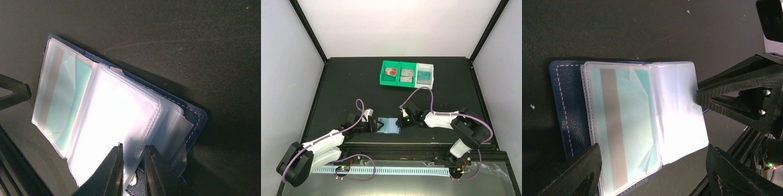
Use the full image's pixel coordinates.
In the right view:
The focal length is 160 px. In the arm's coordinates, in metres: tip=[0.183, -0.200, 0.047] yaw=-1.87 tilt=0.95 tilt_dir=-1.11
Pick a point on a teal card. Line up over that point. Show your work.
Teal card: at (640, 122)
Spot straight below the gripper: (623, 148)
Gap right in the picture ≈ 0.015 m
Gap up in the picture ≈ 0.018 m
Picture right, in the arm's axes = (cos(yaw), sin(yaw)) = (cos(-1.87), sin(-1.87)) = (-0.295, -0.956)
Picture up, in the arm's axes = (-sin(yaw), cos(yaw)) = (0.956, -0.295)
Move = gap right · picture right + gap up · picture up = 0.015 · (-0.295, -0.956) + 0.018 · (0.956, -0.295) = (0.013, -0.020) m
Goal = tip + move = (0.183, -0.200) + (0.013, -0.020) = (0.196, -0.220) m
Distance to move = √(0.013² + (-0.020)²) = 0.024 m
Lined up already (within 0.02 m)? 0.024 ≥ 0.02, so no
